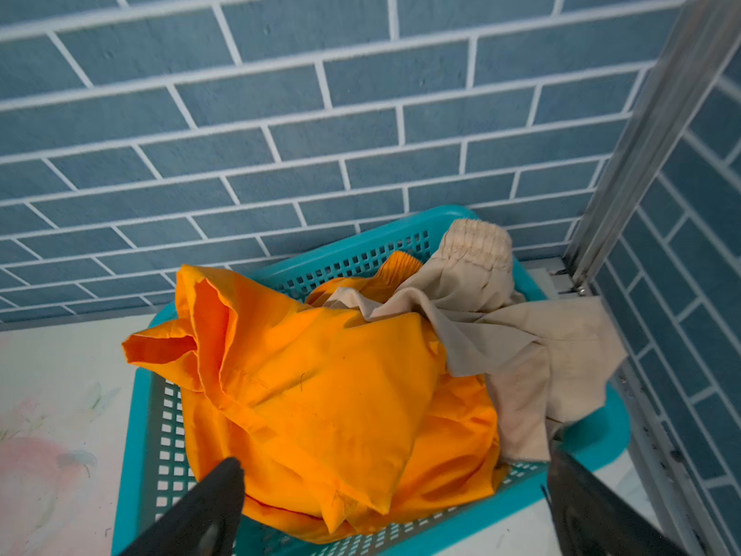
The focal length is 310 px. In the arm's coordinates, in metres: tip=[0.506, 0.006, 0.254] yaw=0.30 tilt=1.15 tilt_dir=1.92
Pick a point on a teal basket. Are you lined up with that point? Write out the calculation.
Teal basket: at (133, 433)
Going straight down, the gripper lands at: (409, 517)
Gap right in the image ≈ -0.214 m
Gap up in the image ≈ 0.054 m
Image right, in the arm's axes = (cos(yaw), sin(yaw)) = (cos(0.30), sin(0.30)) = (0.955, 0.296)
Image up, in the arm's axes = (-sin(yaw), cos(yaw)) = (-0.296, 0.955)
Move = gap right * image right + gap up * image up = -0.214 * (0.955, 0.296) + 0.054 * (-0.296, 0.955) = (-0.220, -0.012) m
Goal = tip + move = (0.506, 0.006) + (-0.220, -0.012) = (0.286, -0.006) m
Length of the move = sqrt((-0.220)^2 + (-0.012)^2) = 0.220 m
Lined up (within 0.02 m)? 0.220 >= 0.02, so no
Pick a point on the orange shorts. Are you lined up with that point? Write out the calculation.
Orange shorts: at (323, 394)
Going straight down, the gripper lands at: (409, 517)
Gap right in the image ≈ -0.048 m
Gap up in the image ≈ 0.056 m
Image right, in the arm's axes = (cos(yaw), sin(yaw)) = (cos(0.30), sin(0.30)) = (0.955, 0.296)
Image up, in the arm's axes = (-sin(yaw), cos(yaw)) = (-0.296, 0.955)
Move = gap right * image right + gap up * image up = -0.048 * (0.955, 0.296) + 0.056 * (-0.296, 0.955) = (-0.062, 0.039) m
Goal = tip + move = (0.506, 0.006) + (-0.062, 0.039) = (0.444, 0.045) m
Length of the move = sqrt((-0.062)^2 + 0.039^2) = 0.073 m
Lined up (within 0.02 m)? 0.073 >= 0.02, so no
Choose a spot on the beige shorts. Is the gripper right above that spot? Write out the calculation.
Beige shorts: at (515, 337)
Going straight down, the gripper lands at: (409, 517)
Gap right in the image ≈ 0.087 m
Gap up in the image ≈ 0.102 m
Image right, in the arm's axes = (cos(yaw), sin(yaw)) = (cos(0.30), sin(0.30)) = (0.955, 0.296)
Image up, in the arm's axes = (-sin(yaw), cos(yaw)) = (-0.296, 0.955)
Move = gap right * image right + gap up * image up = 0.087 * (0.955, 0.296) + 0.102 * (-0.296, 0.955) = (0.053, 0.123) m
Goal = tip + move = (0.506, 0.006) + (0.053, 0.123) = (0.559, 0.129) m
Length of the move = sqrt(0.053^2 + 0.123^2) = 0.134 m
Lined up (within 0.02 m)? 0.134 >= 0.02, so no
